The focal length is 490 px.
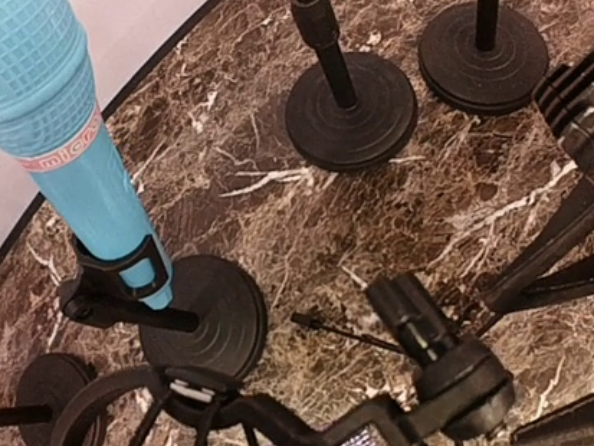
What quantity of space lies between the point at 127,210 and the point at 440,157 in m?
0.259

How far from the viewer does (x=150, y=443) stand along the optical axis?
0.379 meters

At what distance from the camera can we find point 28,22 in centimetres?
10.7

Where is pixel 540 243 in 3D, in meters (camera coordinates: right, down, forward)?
(0.096, 0.007, 0.179)

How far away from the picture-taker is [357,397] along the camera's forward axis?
344mm

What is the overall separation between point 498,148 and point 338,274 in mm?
160

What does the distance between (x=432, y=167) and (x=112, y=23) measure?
0.338 m

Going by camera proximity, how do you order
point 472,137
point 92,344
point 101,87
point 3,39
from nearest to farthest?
point 3,39, point 472,137, point 92,344, point 101,87

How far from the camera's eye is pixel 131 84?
0.490 meters

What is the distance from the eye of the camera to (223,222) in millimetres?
413

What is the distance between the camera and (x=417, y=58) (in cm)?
40.5

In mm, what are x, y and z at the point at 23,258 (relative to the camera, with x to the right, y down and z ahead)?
(-292, 32, 471)

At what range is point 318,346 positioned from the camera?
363 millimetres

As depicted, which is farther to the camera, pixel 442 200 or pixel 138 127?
pixel 138 127

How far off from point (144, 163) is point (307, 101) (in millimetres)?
166

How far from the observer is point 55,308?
44.2 cm

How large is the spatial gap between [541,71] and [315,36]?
0.198m

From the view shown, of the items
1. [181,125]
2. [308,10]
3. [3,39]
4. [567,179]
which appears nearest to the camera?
[3,39]

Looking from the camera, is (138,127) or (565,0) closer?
(565,0)

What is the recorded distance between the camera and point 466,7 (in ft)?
1.268

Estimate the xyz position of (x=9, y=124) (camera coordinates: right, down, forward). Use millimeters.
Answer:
(-82, -29, 124)

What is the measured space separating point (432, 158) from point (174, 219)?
0.224 m

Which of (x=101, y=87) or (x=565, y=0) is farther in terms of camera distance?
(x=101, y=87)
